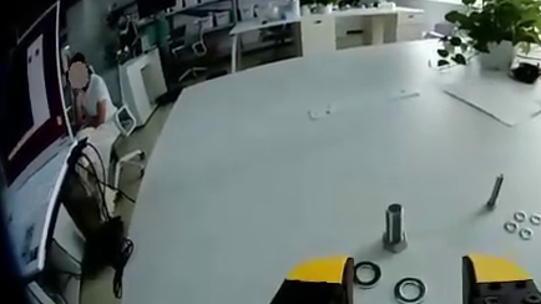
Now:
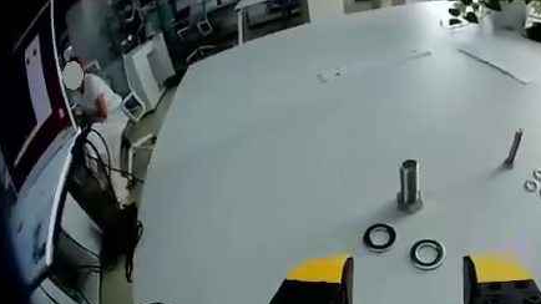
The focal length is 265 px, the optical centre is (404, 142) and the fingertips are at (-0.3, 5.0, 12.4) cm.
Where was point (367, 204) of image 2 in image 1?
[353, 243]
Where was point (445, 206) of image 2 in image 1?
[428, 246]
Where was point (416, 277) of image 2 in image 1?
out of view
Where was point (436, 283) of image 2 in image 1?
out of view
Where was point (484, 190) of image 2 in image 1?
[465, 231]
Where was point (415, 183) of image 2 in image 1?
[400, 226]
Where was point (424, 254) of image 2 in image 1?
[407, 291]
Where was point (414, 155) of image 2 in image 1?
[399, 198]
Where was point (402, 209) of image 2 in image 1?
[387, 249]
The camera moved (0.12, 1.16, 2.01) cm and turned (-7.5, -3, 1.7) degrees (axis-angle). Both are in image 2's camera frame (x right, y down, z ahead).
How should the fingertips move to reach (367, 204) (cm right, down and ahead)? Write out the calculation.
Match in image 1: (353, 243)
Lens distortion: small
Corrected for the turn = (353, 243) rotated by (7.5, 3, -1.7) degrees = (371, 205)
Parallax in x = 371 - 367 = 4 px, too small to triangulate
Estimated depth ≈ 31.4 cm
Right of the camera ≈ -4.5 cm
Down from the camera ≈ 7.6 cm
From the fingertips = (right, down, depth) - fingertips = (-4.5, 7.6, 31.4) - (-0.3, 5.0, 12.4) = (-4.2, 2.6, 19.0) cm
Would the fingertips close on that exact spot? no
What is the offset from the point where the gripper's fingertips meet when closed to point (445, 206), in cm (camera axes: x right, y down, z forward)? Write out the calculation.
Match in image 1: (428, 246)
Lens distortion: small
Corrected for the turn = (428, 246) rotated by (7.5, 3, -1.7) degrees = (443, 207)
Parallax in x = 443 - 445 = -2 px, too small to triangulate
Estimated depth ≈ 31.1 cm
Right of the camera ≈ 5.0 cm
Down from the camera ≈ 7.7 cm
From the fingertips = (right, down, depth) - fingertips = (5.0, 7.7, 31.1) - (-0.3, 5.0, 12.4) = (5.3, 2.7, 18.7) cm
Would the fingertips close on that exact spot? no
